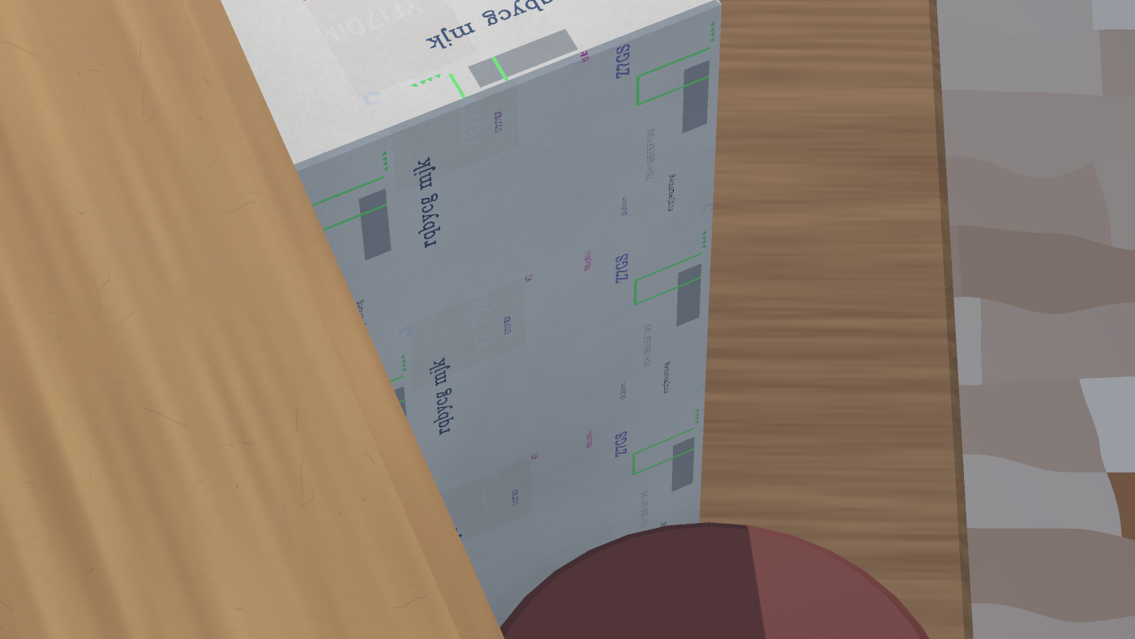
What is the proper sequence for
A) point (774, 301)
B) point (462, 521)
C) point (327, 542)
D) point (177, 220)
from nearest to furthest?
point (327, 542) → point (177, 220) → point (462, 521) → point (774, 301)

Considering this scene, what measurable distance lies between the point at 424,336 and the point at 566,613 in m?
0.05

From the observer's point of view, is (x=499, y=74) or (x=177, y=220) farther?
(x=499, y=74)

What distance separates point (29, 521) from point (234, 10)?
19.6cm

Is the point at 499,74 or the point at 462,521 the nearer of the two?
the point at 499,74

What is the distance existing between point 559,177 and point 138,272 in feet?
0.62

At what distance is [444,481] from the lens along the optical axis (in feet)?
1.97

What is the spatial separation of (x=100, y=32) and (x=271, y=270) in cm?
3.8

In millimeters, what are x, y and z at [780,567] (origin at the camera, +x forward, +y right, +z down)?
(556, 35, 41)

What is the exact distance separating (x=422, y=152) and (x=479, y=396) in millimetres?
75

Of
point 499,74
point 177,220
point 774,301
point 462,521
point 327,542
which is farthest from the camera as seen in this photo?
point 774,301

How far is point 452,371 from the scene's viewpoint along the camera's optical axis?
573mm

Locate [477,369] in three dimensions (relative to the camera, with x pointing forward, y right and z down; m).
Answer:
(0.576, -0.015, 0.008)

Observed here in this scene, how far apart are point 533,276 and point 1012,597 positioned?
1.01m

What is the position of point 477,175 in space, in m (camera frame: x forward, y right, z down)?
(0.531, -0.014, -0.023)

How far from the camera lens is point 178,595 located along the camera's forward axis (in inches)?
13.23

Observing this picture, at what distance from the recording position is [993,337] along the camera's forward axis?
1622 millimetres

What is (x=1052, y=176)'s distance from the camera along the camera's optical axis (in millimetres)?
1674

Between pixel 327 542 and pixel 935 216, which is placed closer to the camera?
pixel 327 542

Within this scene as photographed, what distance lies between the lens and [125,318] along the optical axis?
0.35 metres

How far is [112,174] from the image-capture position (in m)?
0.36

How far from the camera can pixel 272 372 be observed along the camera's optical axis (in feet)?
1.15

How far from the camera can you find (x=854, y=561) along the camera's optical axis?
675 mm
